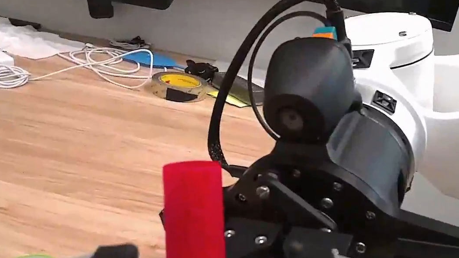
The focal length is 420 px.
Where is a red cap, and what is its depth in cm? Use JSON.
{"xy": [193, 231], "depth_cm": 10.7}
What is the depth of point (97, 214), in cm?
44.7
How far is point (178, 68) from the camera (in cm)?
100.1
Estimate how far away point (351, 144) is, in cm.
19.1
